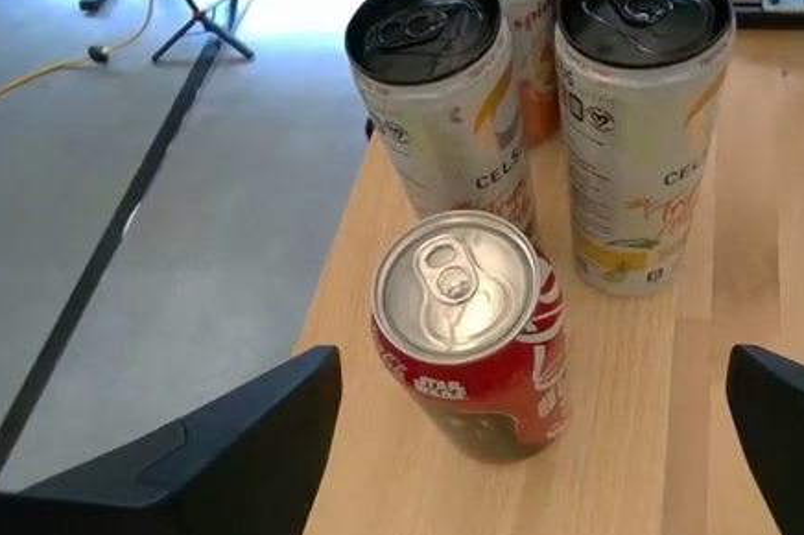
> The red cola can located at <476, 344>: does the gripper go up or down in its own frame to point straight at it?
Down.
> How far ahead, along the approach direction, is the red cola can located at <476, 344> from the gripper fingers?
6.2 centimetres.
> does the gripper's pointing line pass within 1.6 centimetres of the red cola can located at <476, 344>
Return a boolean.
False
